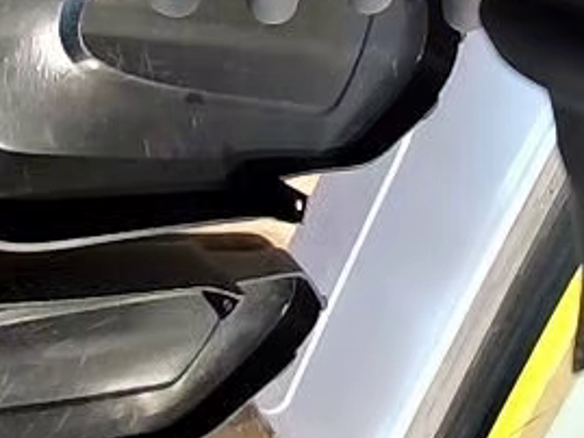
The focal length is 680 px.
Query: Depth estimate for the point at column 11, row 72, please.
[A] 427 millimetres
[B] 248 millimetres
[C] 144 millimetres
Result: B
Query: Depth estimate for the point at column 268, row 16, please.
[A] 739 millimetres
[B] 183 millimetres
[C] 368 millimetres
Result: B
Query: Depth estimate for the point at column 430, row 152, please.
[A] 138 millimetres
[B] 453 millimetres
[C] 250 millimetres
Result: B
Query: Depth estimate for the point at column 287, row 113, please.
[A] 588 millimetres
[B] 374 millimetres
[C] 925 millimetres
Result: B
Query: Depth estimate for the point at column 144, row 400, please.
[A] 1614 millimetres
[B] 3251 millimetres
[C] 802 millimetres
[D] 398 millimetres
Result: D
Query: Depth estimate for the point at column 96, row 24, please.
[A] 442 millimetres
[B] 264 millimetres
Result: B
